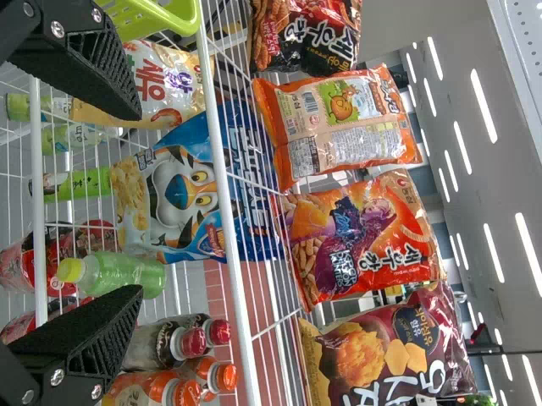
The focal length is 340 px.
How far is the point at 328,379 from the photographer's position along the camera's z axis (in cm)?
40.4

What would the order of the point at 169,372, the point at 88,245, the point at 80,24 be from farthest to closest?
the point at 88,245 → the point at 169,372 → the point at 80,24

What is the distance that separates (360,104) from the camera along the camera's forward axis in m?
0.484

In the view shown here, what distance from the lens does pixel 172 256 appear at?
0.527m

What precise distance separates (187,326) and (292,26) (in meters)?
0.469

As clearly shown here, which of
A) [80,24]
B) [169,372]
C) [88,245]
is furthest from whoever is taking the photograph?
[88,245]

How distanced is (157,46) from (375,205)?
477 mm

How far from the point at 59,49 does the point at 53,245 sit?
61.8cm

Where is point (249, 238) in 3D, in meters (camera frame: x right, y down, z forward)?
(-0.039, 0.057, 0.510)

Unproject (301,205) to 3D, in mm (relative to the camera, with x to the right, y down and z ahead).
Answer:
(39, 7, 482)

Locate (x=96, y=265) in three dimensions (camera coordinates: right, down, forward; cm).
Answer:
(-23.6, 8.5, 44.0)

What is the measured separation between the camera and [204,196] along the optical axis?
0.524 m

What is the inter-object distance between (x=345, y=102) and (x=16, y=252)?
2.031ft

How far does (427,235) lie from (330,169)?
0.163m

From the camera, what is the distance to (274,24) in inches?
18.63

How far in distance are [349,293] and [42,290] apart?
393 millimetres

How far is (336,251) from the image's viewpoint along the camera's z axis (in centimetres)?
45.6

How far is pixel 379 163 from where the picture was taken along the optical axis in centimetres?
50.2

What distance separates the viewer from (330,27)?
0.499 meters

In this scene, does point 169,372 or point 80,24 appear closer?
point 80,24

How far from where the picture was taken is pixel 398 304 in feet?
1.522

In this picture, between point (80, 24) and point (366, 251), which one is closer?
point (80, 24)

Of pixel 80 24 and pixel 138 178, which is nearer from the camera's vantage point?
pixel 80 24
